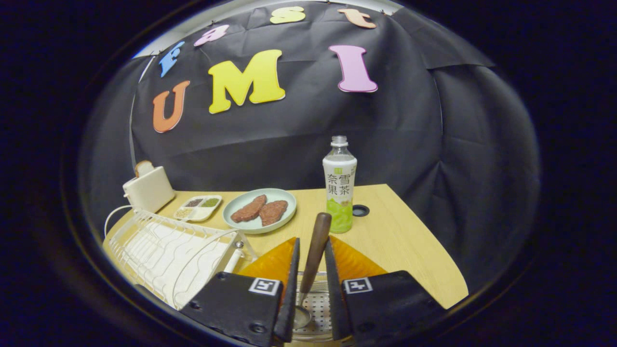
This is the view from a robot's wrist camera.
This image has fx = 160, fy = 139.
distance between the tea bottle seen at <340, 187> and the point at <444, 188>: 26 inches
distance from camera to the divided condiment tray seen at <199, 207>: 16 inches
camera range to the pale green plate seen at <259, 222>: 14 inches
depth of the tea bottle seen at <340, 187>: 10 inches
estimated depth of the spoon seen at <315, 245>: 5 inches
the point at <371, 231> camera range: 12 inches
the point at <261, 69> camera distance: 18 inches
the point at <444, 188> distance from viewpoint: 21 inches
